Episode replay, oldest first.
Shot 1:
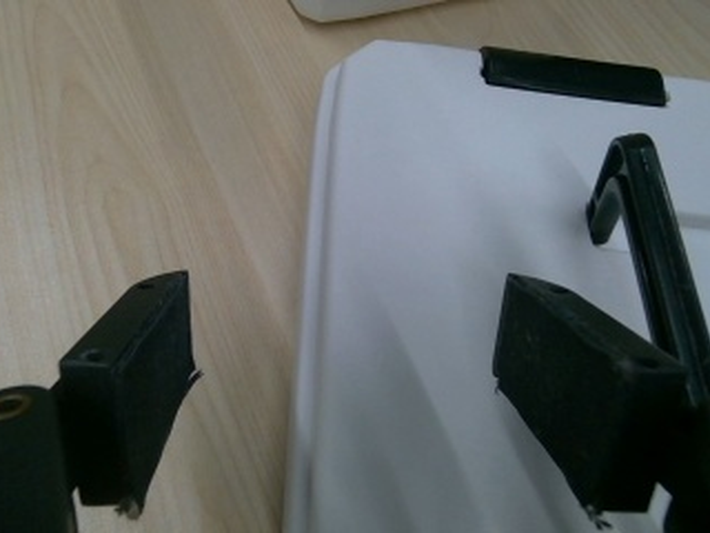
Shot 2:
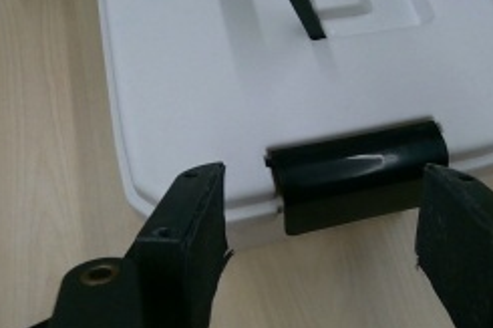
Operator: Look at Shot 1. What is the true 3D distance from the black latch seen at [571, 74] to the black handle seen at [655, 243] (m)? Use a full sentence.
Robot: Measured point to point, the black latch seen at [571, 74] and the black handle seen at [655, 243] are 0.095 m apart.
